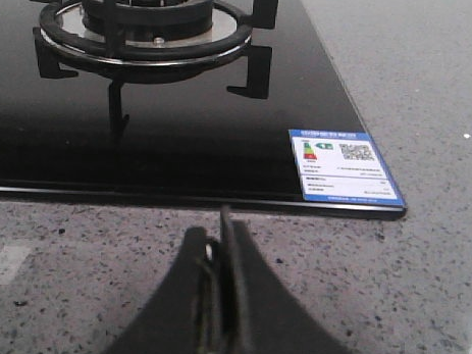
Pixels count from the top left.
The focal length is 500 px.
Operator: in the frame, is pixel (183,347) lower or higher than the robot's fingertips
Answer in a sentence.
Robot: Pixel (183,347) is lower in the frame.
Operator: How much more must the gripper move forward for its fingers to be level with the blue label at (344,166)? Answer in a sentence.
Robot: Counting only the direction the gripper points, the blue label at (344,166) is ahead of the jaw tips by 13.5 centimetres.
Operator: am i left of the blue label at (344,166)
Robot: Yes
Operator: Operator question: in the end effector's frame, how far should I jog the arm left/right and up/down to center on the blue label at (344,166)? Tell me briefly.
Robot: It's 6.5 centimetres to the right and 3.8 centimetres down.
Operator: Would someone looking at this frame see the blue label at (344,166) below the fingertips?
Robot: No.
